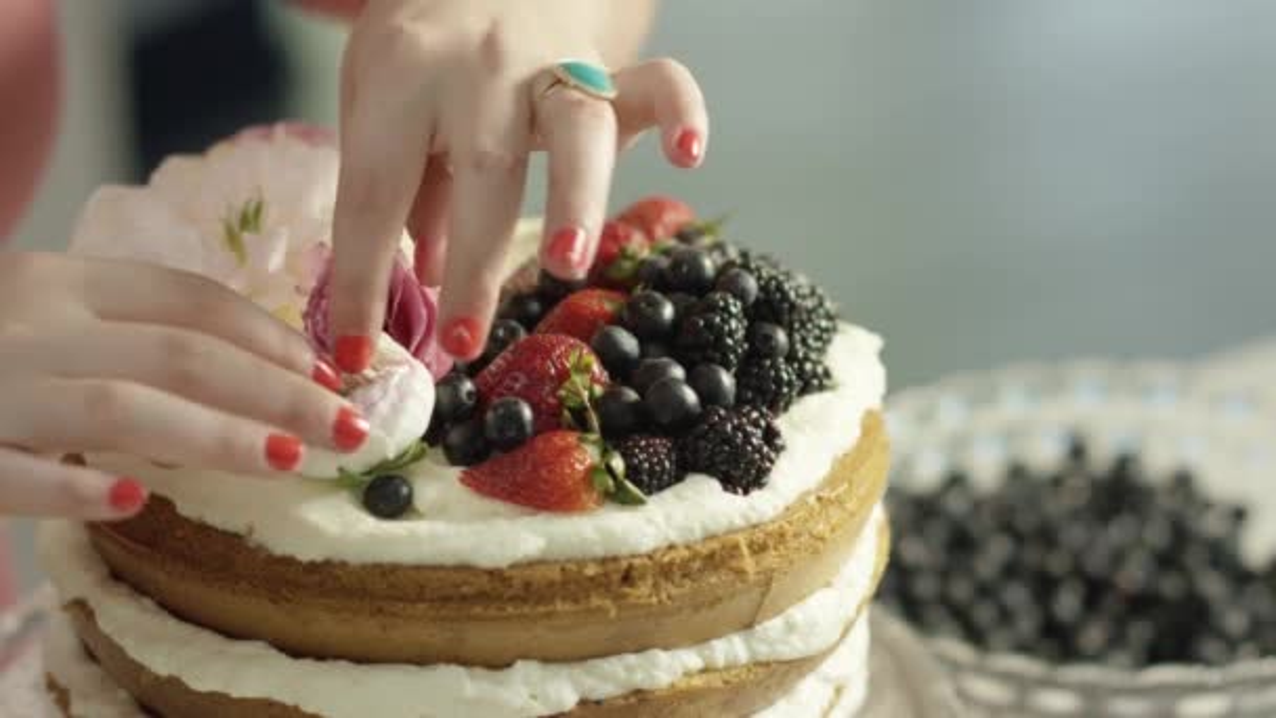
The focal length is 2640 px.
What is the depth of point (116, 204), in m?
0.787
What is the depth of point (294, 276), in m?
0.776
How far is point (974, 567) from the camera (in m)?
1.022
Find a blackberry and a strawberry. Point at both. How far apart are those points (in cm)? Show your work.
Blackberry: pixel (733, 448), depth ≈ 74.8 cm
Strawberry: pixel (542, 473), depth ≈ 72.8 cm
Offset in the image plane ≈ 5.4 cm
Depth offset = 74.8 - 72.8 = 2.0 cm
Distance = √(offset in the image plane² + depth offset²) = √(5.4² + 2.0²) = 5.8 cm
